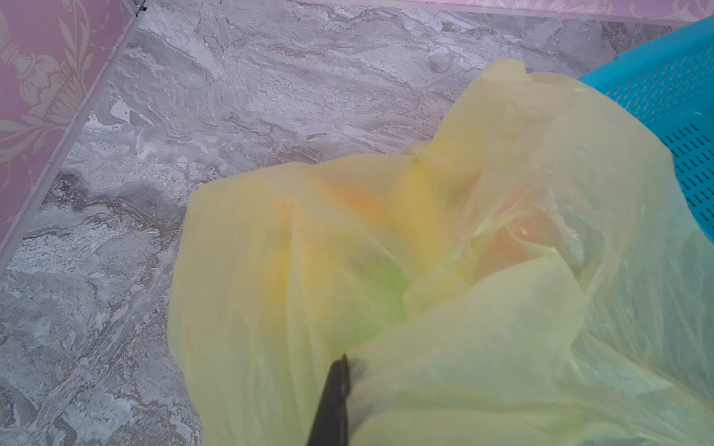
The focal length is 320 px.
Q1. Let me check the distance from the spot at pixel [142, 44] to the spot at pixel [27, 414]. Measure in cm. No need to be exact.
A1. 39 cm

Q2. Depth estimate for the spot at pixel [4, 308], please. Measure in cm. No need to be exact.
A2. 29 cm

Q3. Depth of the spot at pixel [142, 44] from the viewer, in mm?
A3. 398 mm

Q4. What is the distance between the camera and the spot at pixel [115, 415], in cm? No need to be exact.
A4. 26 cm

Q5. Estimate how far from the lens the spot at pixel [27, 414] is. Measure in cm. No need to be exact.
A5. 26 cm

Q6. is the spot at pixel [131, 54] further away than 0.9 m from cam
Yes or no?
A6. no

